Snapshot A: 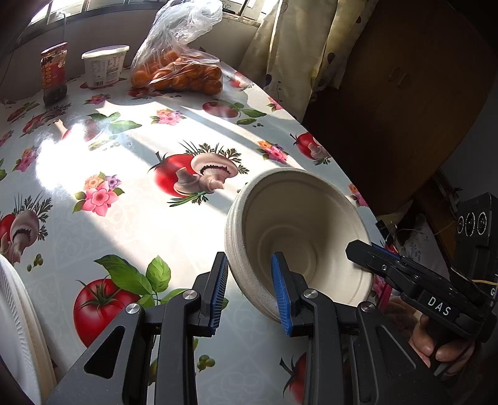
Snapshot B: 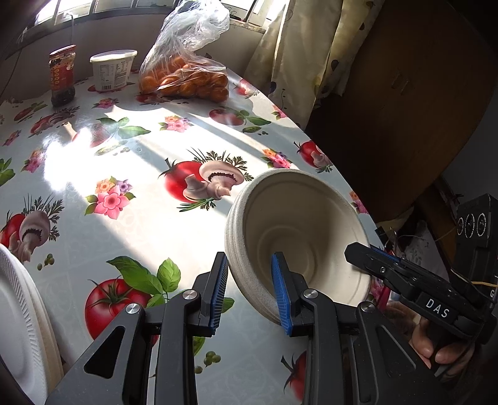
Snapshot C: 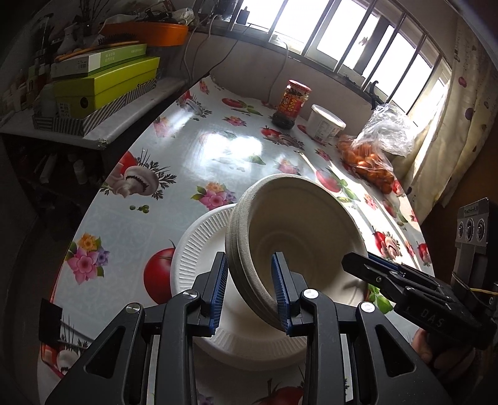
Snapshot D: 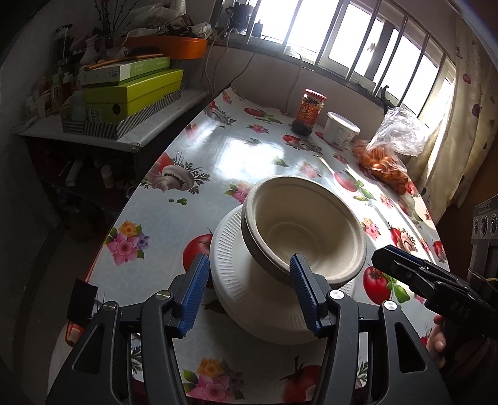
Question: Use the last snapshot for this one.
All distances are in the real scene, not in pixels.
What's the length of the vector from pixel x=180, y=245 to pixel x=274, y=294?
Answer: 11.6 centimeters

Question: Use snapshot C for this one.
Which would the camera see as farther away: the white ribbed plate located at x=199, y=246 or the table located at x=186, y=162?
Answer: the table

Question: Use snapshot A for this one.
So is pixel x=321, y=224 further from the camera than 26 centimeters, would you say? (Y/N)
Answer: N

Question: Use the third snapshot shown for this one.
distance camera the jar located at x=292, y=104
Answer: 43.4 centimeters

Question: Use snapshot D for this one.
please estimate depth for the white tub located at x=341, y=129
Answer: 49.0 centimeters

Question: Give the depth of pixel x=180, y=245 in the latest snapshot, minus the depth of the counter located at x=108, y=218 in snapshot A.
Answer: 6.3 centimeters

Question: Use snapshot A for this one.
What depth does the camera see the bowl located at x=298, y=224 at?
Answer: 18.2 centimeters

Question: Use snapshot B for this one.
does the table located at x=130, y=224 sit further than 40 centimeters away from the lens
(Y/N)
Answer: N

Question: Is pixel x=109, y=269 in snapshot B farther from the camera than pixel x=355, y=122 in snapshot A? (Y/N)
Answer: N

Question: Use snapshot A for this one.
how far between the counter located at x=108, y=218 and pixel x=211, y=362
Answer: 15.0 centimeters

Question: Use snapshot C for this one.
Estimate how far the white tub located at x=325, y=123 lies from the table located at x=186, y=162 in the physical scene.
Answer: 40.5 centimeters

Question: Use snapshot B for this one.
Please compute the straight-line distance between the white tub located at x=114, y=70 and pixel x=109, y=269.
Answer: 40.6 centimeters

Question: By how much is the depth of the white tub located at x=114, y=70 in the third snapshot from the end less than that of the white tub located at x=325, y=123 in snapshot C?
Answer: 22.0 centimeters

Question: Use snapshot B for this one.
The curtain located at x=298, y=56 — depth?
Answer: 42.2 centimeters

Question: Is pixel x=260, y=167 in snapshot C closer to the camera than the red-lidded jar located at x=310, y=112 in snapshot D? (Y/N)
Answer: Y

